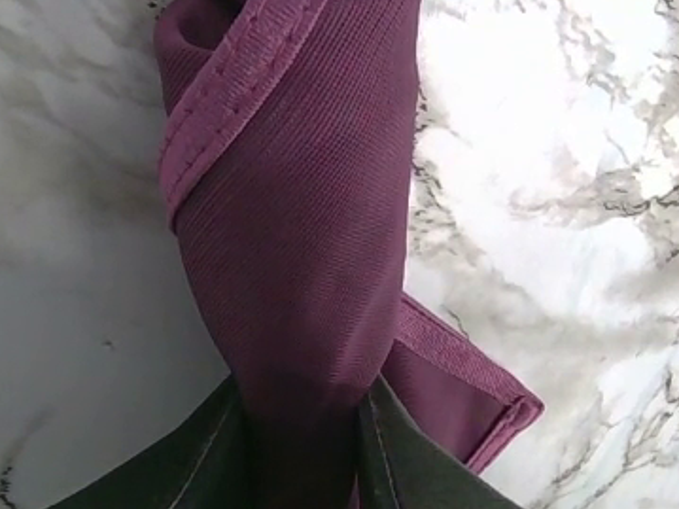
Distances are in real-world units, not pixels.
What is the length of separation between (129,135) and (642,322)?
18.0cm

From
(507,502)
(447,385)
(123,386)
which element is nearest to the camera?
(507,502)

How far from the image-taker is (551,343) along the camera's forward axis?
210 mm

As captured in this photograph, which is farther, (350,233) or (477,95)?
(477,95)

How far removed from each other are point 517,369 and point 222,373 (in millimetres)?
95

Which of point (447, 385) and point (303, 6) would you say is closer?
point (303, 6)

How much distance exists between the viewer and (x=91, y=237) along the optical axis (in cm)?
11.9

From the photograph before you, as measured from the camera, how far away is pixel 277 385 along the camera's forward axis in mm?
122

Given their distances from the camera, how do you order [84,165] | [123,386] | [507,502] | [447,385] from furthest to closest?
1. [447,385]
2. [123,386]
3. [84,165]
4. [507,502]

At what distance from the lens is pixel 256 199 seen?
0.107m

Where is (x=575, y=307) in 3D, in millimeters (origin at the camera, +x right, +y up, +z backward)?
(67, -15, -208)

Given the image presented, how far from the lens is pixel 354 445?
132 millimetres

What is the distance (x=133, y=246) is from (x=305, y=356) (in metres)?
0.034

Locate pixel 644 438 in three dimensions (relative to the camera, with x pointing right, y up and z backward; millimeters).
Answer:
(116, -70, -277)

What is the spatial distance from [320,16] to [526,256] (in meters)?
0.102

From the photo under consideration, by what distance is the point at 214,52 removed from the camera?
10.2 centimetres

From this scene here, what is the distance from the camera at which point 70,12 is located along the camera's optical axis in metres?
0.103

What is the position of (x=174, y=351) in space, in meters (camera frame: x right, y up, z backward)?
(-0.031, -0.018, -0.138)

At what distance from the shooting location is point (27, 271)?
0.115 meters

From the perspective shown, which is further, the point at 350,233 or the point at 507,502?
the point at 350,233

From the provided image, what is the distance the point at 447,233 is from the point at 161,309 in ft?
0.217

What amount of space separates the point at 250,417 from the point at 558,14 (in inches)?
4.01

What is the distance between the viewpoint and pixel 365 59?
0.106 m
